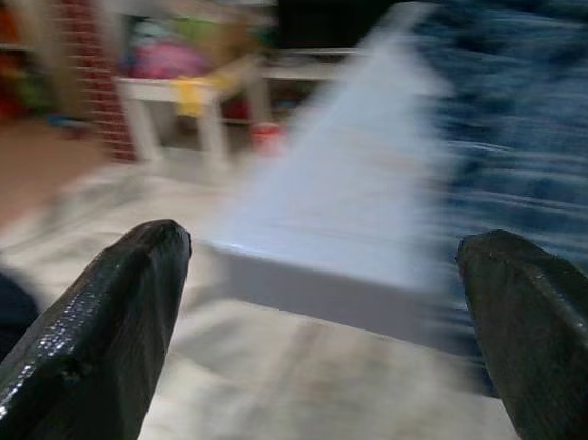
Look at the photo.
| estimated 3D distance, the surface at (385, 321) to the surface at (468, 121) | 0.15 metres |
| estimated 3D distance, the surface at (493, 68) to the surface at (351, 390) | 0.80 metres |
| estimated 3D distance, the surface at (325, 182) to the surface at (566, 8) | 0.20 metres |
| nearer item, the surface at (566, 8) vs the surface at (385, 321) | The surface at (385, 321) |
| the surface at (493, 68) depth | 0.29 metres |
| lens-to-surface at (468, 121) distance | 0.29 metres |
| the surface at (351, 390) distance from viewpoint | 0.93 metres |
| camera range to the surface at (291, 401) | 0.91 metres |
